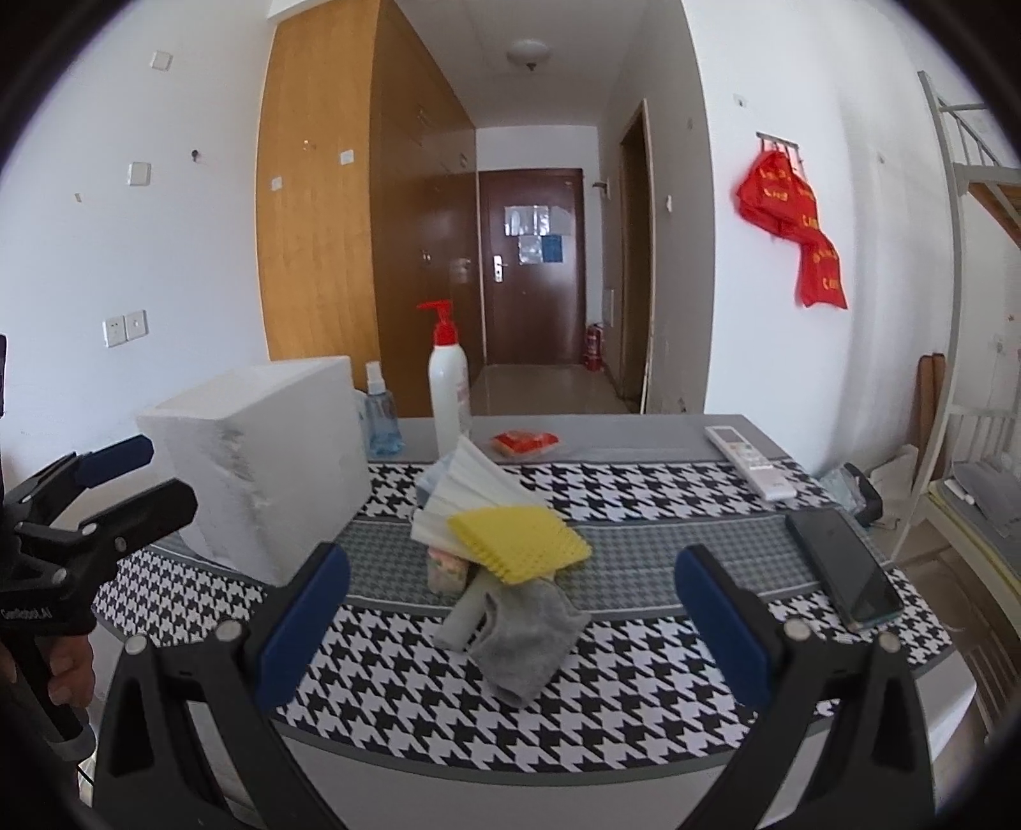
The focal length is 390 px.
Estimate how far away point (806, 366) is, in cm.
123.1
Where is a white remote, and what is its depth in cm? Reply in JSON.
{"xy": [750, 460], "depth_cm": 41.6}
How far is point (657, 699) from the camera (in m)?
0.188
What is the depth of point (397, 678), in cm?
21.3
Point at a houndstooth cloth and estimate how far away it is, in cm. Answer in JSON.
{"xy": [638, 702], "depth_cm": 18.9}
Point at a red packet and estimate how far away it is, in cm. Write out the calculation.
Location: (526, 441)
Edges: (491, 444), (556, 444)
Span in the image = 556 - 491 = 65 px
Actual span ≈ 8.7 cm
Depth = focal length · actual span / span in the image = 390 · 8.7 / 65 = 52.2 cm
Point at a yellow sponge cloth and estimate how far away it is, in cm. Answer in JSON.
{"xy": [519, 543], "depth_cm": 26.1}
